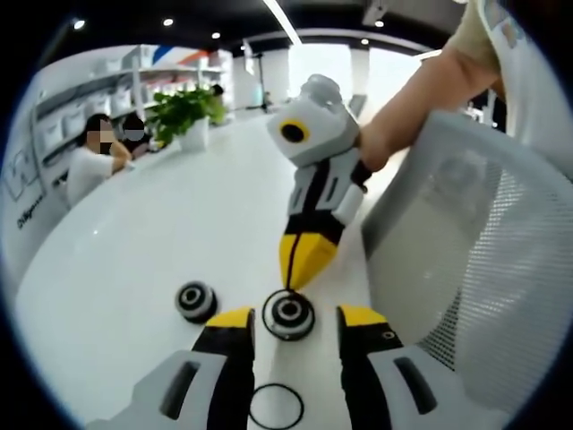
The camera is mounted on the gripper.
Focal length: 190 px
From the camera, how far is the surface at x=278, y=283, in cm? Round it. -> 19 centimeters
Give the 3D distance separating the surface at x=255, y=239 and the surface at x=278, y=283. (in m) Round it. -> 0.08 meters
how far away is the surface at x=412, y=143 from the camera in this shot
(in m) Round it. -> 0.20 meters
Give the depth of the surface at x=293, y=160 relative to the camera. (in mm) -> 194 millimeters
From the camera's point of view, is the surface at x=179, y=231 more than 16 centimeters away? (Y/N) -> Y
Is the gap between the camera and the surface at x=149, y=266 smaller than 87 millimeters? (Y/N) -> N
